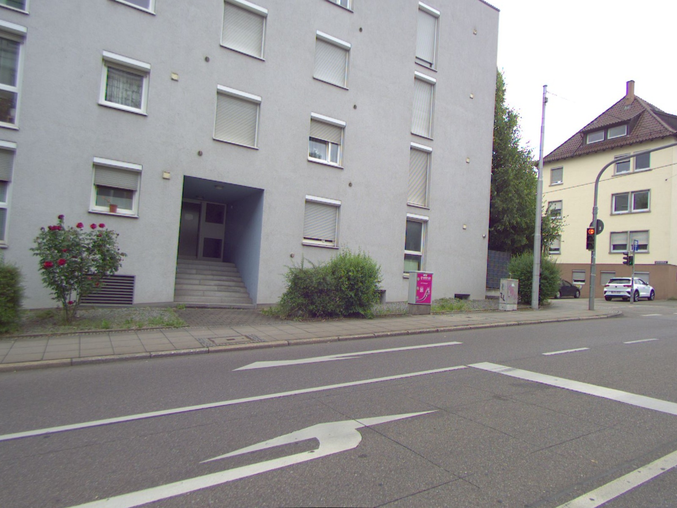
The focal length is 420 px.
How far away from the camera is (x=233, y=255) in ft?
49.3

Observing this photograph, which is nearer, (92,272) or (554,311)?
(92,272)

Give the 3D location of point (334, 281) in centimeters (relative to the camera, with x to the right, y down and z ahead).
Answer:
(-13, 72, 1149)

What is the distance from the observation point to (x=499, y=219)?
1966 cm

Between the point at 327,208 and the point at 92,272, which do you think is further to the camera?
the point at 327,208

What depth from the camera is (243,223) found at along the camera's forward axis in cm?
1440

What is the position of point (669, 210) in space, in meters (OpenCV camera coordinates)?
(23.45, -2.96, 30.21)

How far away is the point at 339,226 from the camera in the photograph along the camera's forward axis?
14773 millimetres

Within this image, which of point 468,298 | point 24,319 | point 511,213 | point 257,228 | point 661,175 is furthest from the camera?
point 661,175

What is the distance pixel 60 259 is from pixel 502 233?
17923 mm

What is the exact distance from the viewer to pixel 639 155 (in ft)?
114

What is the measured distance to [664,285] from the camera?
97.9 ft

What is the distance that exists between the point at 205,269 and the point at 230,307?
8.57 ft

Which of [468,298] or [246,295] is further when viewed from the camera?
[468,298]

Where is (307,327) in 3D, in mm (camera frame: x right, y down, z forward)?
(-727, 1632, 9688)

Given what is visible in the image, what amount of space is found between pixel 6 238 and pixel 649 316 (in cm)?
1942

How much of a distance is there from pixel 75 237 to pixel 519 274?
50.4 ft

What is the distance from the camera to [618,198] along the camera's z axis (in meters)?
35.8

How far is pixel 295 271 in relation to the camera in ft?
37.0

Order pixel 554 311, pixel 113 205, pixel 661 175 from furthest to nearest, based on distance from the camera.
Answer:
pixel 661 175 > pixel 554 311 > pixel 113 205

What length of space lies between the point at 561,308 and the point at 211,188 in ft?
43.3

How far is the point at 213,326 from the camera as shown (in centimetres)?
922

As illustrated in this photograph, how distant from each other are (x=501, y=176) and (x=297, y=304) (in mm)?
13055
